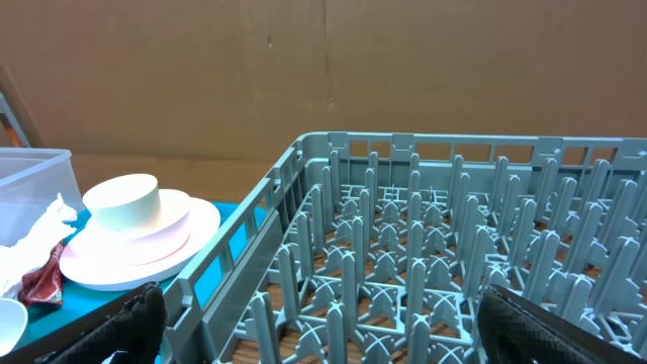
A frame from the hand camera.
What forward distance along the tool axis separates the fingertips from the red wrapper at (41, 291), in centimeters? About 18.0 cm along the axis.
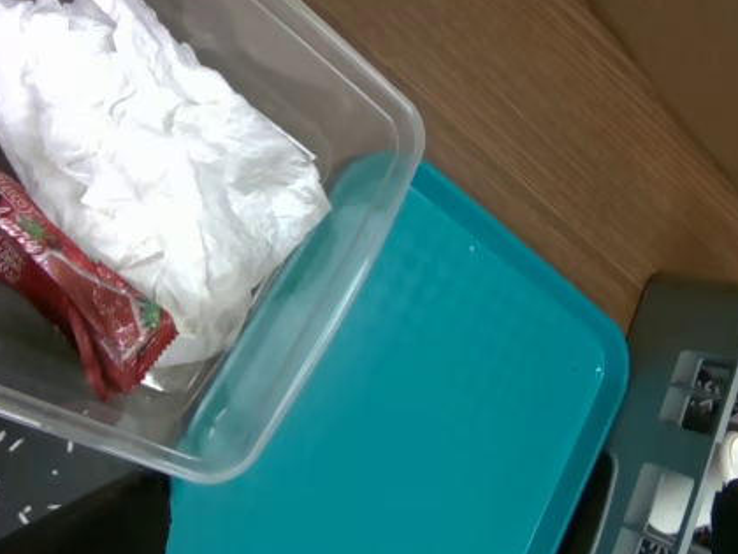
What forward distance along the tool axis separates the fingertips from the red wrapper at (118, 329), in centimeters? About 15.2 cm along the axis.
